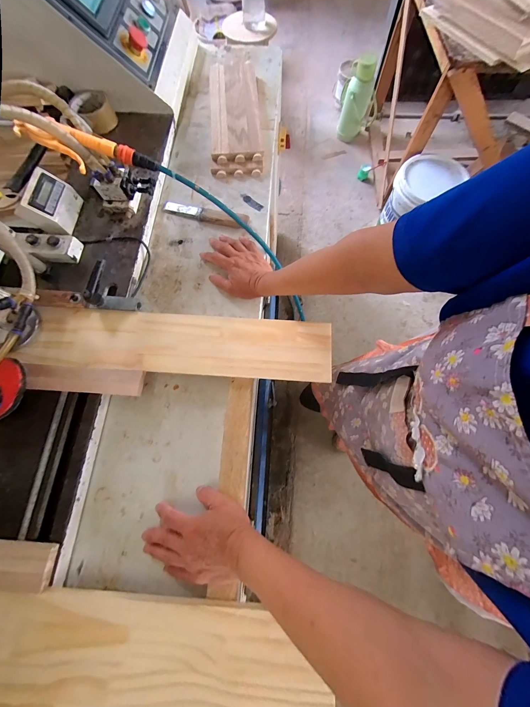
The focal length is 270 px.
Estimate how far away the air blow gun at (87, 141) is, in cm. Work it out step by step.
Edges: (14, 123), (157, 172)
Physical size: about 24.5 cm
Size in pixels = sqrt((157 - 14)^2 + (172 - 123)^2) = 151 px
Distance from the camera = focal length * physical size / size in pixels = 270 * 24.5 / 151 = 43.8 cm
